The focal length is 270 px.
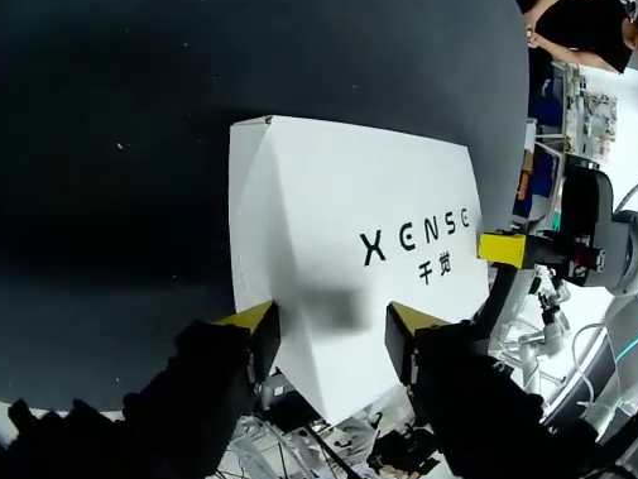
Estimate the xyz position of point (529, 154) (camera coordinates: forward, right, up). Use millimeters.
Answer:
(2857, 3082, 1148)

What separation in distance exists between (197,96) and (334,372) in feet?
0.502

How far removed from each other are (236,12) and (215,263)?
0.144 m

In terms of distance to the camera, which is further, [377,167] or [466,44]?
[466,44]

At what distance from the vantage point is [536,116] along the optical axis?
2.757 m

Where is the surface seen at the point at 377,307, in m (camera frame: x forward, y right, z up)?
(0.139, 0.031, -0.037)

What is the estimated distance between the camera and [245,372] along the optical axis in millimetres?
77

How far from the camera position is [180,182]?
0.122 m

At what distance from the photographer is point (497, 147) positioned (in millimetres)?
356

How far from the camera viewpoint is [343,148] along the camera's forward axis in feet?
0.417

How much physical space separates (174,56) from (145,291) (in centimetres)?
12.6

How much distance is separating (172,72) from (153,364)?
0.177 meters

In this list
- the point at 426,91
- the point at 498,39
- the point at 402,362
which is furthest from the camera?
the point at 498,39

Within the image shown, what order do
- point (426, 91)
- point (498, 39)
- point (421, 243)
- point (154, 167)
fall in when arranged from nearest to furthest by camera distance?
point (154, 167) < point (421, 243) < point (426, 91) < point (498, 39)

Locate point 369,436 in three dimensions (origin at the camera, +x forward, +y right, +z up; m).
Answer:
(1.861, 0.405, -1.767)

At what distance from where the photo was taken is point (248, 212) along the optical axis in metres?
0.128

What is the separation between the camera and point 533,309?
3041mm

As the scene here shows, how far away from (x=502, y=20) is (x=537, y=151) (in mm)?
4178

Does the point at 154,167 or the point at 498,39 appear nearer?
the point at 154,167

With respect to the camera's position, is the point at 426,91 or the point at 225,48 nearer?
the point at 225,48

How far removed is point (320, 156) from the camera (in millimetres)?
119

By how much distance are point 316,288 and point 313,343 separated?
2.6 cm

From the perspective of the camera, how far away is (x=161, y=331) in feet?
0.459
